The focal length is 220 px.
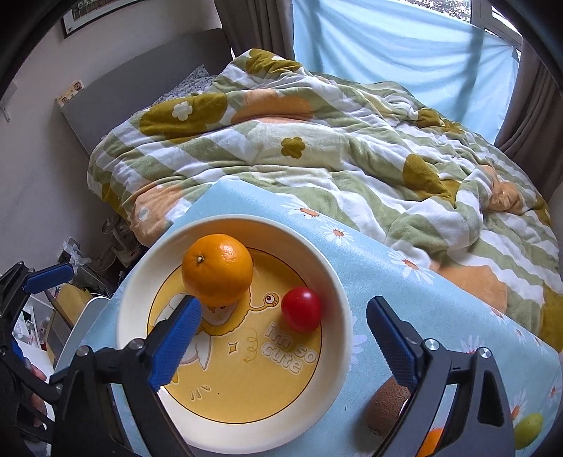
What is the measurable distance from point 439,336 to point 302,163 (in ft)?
1.633

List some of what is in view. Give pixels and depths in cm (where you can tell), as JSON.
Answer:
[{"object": "brown kiwi", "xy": [387, 408], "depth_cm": 10.1}, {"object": "green fruit", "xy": [528, 425]}, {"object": "small red tomato", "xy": [301, 309], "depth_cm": 14.9}, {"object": "cream plate", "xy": [338, 281], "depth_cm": 15.0}, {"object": "rumpled flowered quilt", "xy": [317, 148], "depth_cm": 52.2}]

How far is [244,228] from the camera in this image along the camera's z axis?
190 millimetres

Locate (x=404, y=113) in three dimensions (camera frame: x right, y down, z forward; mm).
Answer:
(478, -498, 636)

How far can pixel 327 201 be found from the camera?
1.346ft

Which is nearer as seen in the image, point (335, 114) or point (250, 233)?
point (250, 233)

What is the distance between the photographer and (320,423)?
12.4cm

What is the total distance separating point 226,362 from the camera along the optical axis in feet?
0.501

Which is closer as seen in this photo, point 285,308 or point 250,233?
point 285,308

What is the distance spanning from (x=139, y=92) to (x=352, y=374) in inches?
50.76

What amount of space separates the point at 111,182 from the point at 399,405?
947 mm

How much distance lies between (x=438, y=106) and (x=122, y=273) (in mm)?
2053

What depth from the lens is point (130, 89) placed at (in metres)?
0.668

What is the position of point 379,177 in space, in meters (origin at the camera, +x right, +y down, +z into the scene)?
(0.248, -0.161, 0.496)

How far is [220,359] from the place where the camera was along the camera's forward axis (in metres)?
0.154

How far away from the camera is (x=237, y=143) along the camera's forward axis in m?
0.565

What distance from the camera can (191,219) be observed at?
0.794 ft

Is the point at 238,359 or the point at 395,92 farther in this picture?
the point at 395,92
